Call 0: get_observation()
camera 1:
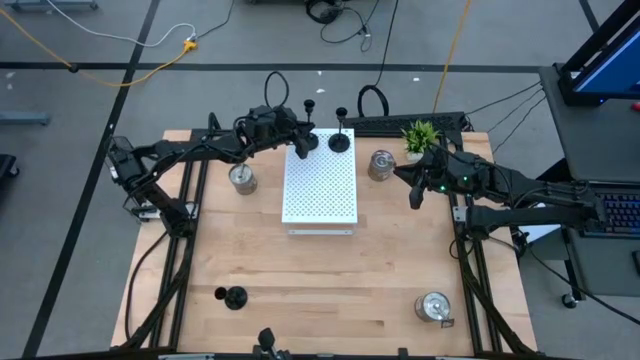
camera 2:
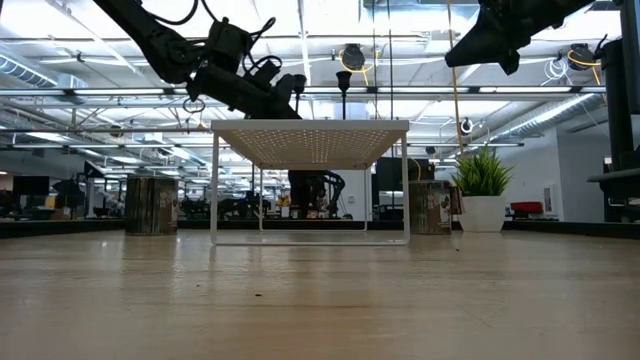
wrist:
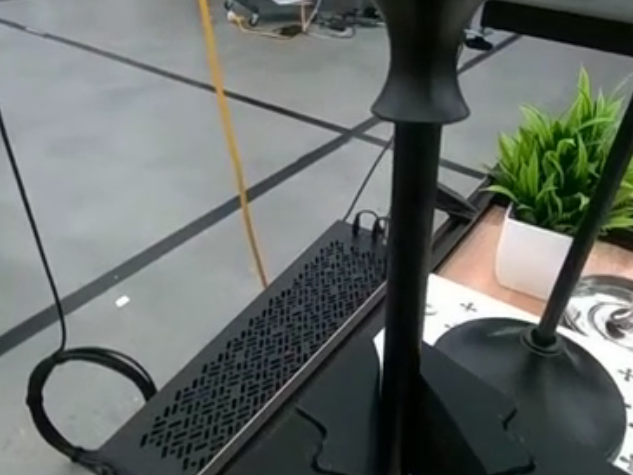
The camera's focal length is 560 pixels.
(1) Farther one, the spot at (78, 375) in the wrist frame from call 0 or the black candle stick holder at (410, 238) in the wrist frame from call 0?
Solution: spot at (78, 375) in the wrist frame from call 0
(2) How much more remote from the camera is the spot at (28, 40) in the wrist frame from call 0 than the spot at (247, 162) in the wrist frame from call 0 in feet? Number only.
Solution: 4.0
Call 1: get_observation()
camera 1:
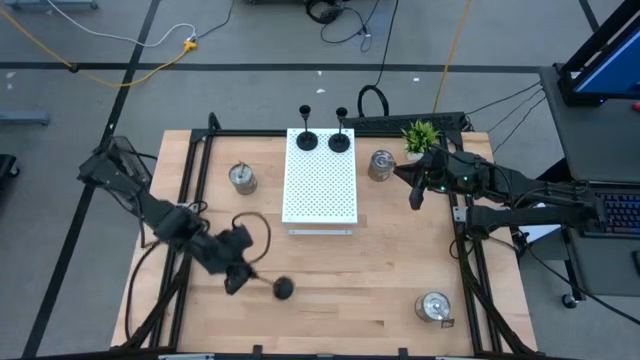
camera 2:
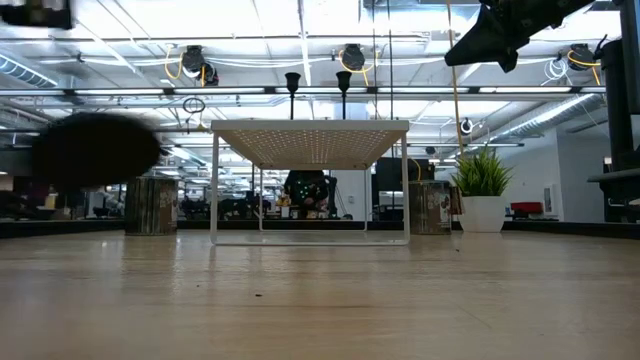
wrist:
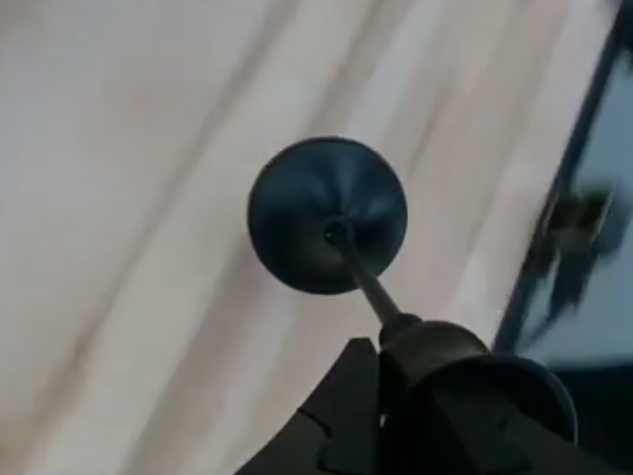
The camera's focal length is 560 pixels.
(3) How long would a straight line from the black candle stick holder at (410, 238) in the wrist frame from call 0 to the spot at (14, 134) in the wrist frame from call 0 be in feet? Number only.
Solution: 9.6
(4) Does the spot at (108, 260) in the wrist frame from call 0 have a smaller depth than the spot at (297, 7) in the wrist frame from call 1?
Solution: No.
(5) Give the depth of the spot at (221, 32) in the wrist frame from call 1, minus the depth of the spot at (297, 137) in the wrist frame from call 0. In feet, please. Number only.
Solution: -8.1
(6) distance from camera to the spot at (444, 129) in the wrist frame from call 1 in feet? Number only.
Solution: 1.2
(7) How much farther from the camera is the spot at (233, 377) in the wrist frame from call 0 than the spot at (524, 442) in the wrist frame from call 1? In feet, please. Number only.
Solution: 2.2
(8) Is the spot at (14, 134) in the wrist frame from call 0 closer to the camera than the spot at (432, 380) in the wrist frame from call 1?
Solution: No.
